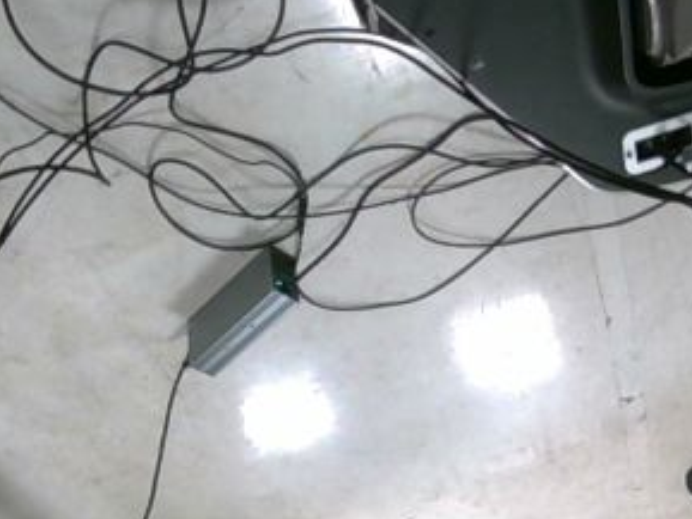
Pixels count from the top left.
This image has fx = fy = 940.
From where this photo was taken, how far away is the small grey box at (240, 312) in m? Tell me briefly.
Maybe 1.40 m.

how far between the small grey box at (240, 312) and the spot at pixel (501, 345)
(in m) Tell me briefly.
~0.51 m

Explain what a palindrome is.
A palindrome is a word or phrase that reads the same forwards and backwards, such as "level".

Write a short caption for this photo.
A small grey box sits among tangled black cables on a pale, shiny surface.

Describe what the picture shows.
Several dark cables loop across a pale, glossy surface around a grey box-shaped device, with part of a large dark object at the top right and two bright reflections below.

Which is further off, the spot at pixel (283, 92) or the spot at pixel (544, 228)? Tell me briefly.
The spot at pixel (544, 228) is more distant.

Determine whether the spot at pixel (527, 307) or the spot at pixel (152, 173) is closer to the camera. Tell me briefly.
The spot at pixel (152, 173), I think.

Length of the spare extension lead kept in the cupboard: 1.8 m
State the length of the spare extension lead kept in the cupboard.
1.8 m

